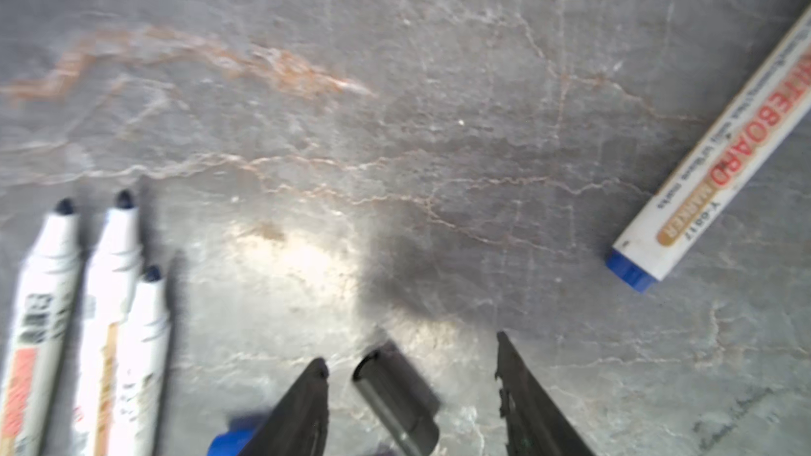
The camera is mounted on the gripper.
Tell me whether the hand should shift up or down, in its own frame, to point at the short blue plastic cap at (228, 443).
down
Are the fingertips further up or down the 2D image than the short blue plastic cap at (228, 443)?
up
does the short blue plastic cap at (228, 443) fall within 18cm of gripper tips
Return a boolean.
true
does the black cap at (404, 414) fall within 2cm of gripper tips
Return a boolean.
false
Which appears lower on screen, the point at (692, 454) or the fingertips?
the point at (692, 454)
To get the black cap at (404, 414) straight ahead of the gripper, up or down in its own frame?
down
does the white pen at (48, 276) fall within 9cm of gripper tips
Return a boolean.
false
